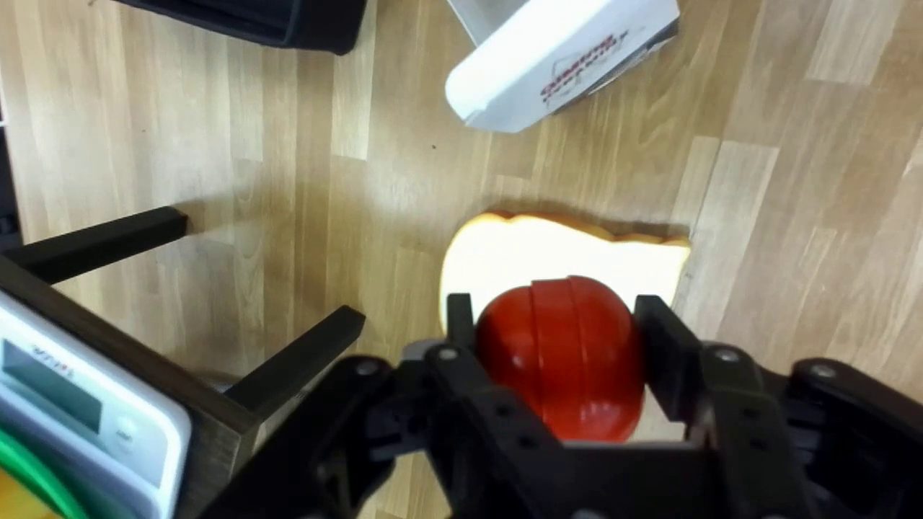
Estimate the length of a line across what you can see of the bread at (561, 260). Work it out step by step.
True size ≈ 13.7 cm
Endpoints: (441, 273), (689, 247)
Size in the image = √((689 - 441)² + (273 - 247)²) = 249 px
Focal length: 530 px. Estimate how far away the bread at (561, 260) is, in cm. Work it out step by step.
Distance from the camera = focal length × true size / size in the image = 530 × 13.7 / 249 = 29.2 cm
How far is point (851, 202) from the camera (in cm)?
25.8
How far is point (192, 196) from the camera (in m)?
0.392
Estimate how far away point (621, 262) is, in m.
0.282
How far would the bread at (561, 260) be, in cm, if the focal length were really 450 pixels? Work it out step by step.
Distance from the camera = focal length × true size / size in the image = 450 × 13.7 / 249 = 24.8 cm
